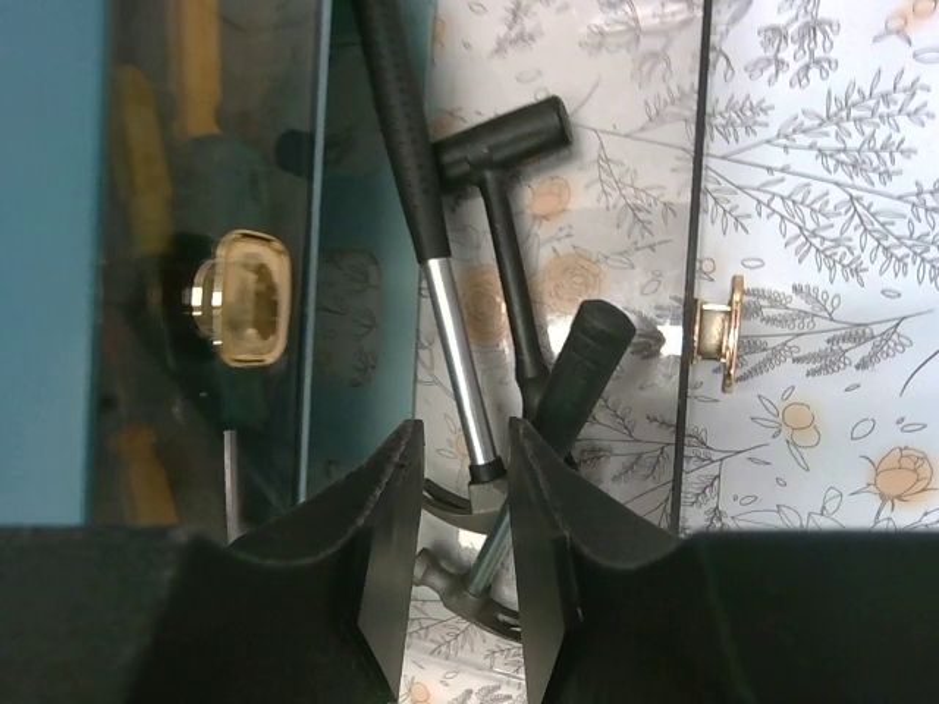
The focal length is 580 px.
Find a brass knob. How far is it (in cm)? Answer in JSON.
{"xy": [715, 319], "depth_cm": 19.4}
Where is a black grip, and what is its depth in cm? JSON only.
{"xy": [396, 91], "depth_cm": 23.2}
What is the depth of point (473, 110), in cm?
27.2
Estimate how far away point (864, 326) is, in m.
0.21
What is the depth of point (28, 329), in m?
0.15
